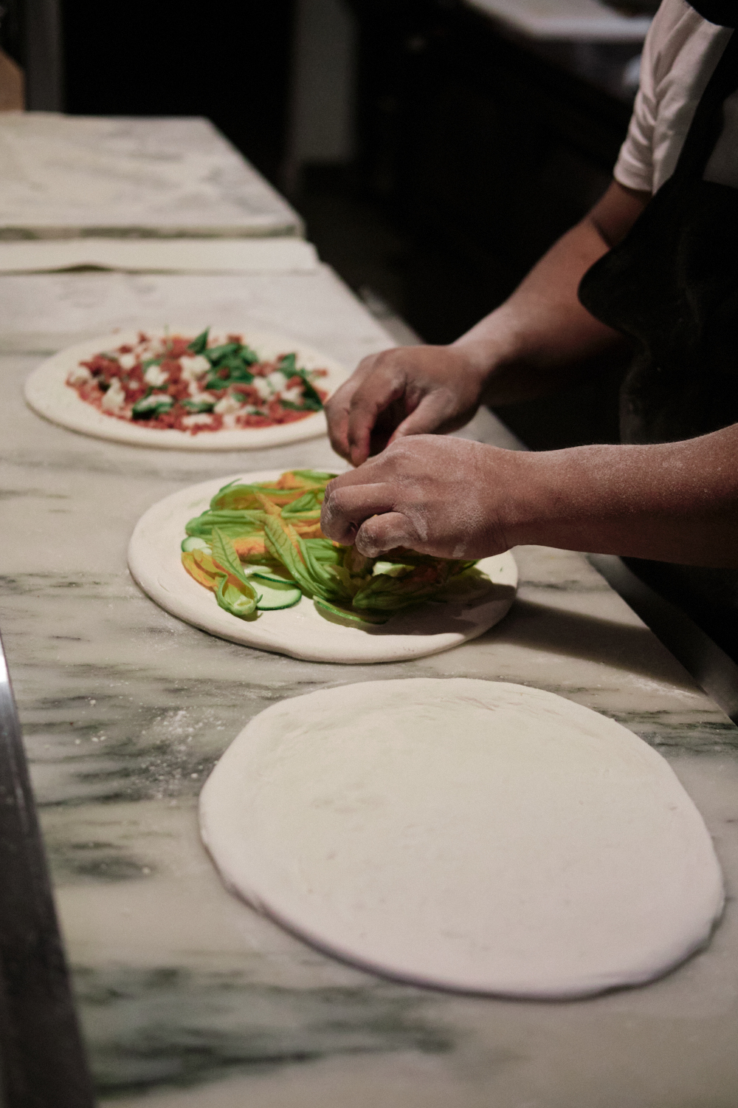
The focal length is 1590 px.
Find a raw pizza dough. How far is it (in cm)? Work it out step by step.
Position in the image: (466, 838)
Edges: (205, 784), (722, 895)
Size in pixels = sqrt((722 - 205)**2 + (895 - 784)**2) = 529 px
Actual size ~ 30.0 cm
Distance from the camera = focal length * actual size / size in pixels = 1590 * 30.0 / 529 = 90.2 cm
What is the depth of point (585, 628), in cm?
109.8
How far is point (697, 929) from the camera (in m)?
0.861
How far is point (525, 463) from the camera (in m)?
1.012
